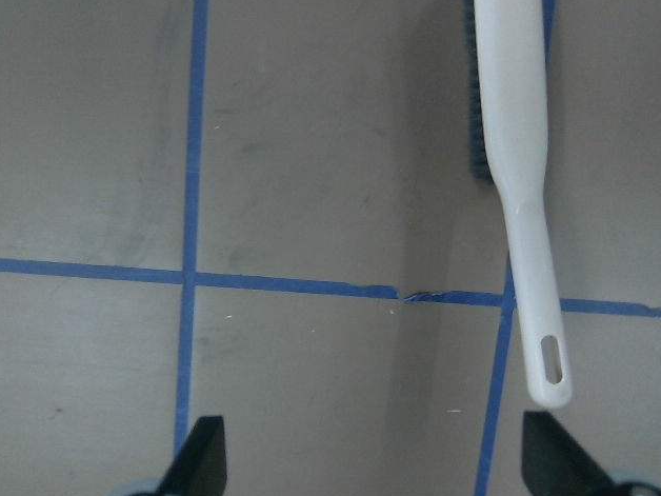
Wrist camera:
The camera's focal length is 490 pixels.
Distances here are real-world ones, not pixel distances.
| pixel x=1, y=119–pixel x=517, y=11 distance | 0.35 metres |
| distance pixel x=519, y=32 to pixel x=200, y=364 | 0.31 metres |
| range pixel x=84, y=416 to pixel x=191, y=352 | 0.10 metres |
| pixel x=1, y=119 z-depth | 0.34 metres |
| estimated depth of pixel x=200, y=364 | 0.37 metres |
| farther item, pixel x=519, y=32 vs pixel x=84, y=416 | Pixel x=84, y=416 |
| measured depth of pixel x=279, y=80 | 0.34 metres |
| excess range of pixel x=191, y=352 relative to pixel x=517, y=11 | 0.09 metres |
